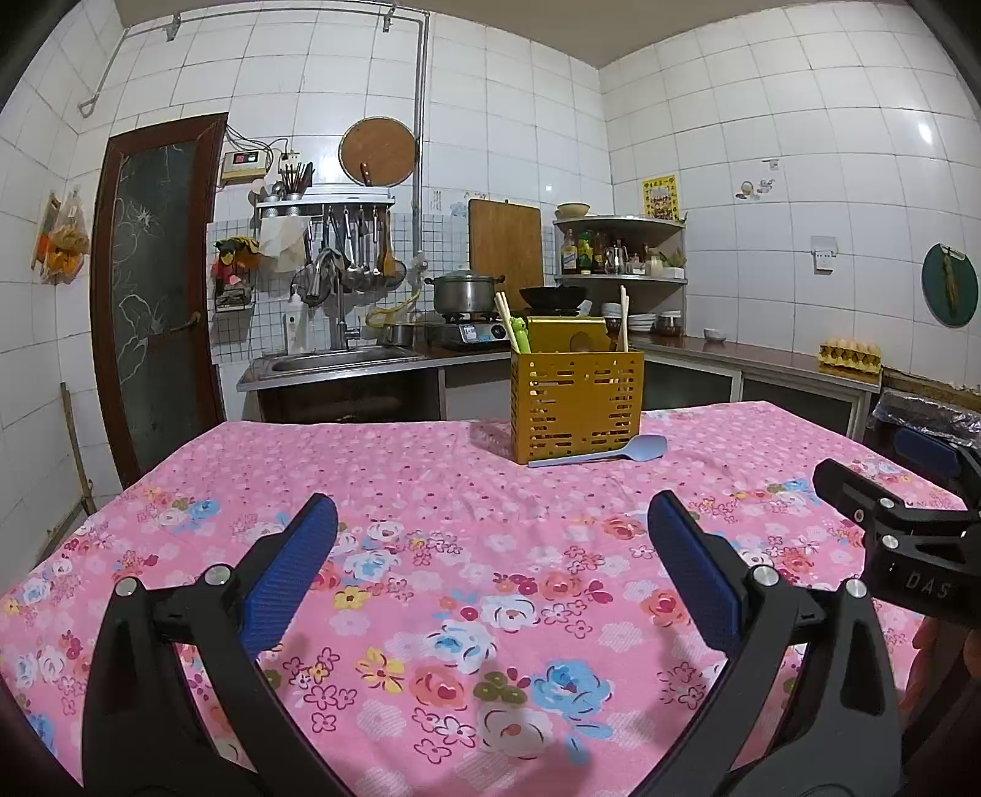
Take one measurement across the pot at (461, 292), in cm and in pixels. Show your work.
Real span ≈ 16.8 cm
Edges: (464, 269), (465, 312)
Span in the image = √((465 - 464)² + (312 - 269)²) = 43 px
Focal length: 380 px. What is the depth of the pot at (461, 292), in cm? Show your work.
Depth = focal length · real span / span in the image = 380 · 16.8 / 43 = 148.5 cm
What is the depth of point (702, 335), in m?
1.847
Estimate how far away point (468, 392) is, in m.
1.296
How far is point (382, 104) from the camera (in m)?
1.376
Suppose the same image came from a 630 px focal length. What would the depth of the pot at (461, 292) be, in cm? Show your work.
Depth = focal length · real span / span in the image = 630 · 16.8 / 43 = 246.1 cm
